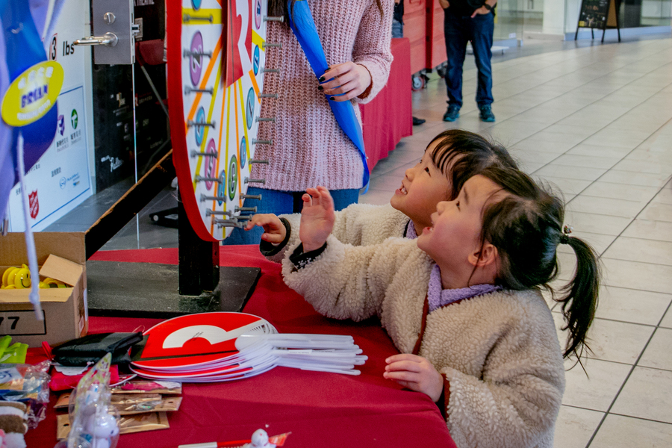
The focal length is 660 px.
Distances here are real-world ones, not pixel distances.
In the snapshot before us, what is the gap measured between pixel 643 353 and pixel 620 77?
6677mm

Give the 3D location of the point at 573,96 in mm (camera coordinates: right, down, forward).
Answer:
(2518, -1352, 6988)

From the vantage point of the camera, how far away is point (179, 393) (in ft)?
2.68

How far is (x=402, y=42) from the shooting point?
4859 mm

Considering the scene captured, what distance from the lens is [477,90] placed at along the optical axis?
601cm

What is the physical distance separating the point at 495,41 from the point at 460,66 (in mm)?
4899

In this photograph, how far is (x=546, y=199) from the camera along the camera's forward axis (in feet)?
3.38

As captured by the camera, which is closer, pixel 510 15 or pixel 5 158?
pixel 5 158

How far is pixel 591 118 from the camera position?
6.09 metres

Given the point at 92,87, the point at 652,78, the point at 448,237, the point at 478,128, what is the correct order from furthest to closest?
the point at 652,78 → the point at 478,128 → the point at 92,87 → the point at 448,237

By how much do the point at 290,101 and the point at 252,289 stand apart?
0.51 m

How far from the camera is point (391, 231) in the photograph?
52.2 inches

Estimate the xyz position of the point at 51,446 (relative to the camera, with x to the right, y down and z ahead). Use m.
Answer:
(-0.31, 0.24, 0.73)

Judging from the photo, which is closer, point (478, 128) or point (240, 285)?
point (240, 285)

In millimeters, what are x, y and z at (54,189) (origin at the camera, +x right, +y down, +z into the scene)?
(-1316, -163, 3080)

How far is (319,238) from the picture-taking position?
109 cm

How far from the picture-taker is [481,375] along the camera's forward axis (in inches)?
38.2

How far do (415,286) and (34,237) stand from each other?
575 millimetres

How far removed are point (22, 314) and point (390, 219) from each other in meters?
0.71

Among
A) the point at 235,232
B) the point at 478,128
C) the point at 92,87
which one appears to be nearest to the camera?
the point at 235,232

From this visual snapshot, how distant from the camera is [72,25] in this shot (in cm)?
289

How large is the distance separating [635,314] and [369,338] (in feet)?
6.19

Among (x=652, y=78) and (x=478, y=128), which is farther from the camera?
(x=652, y=78)
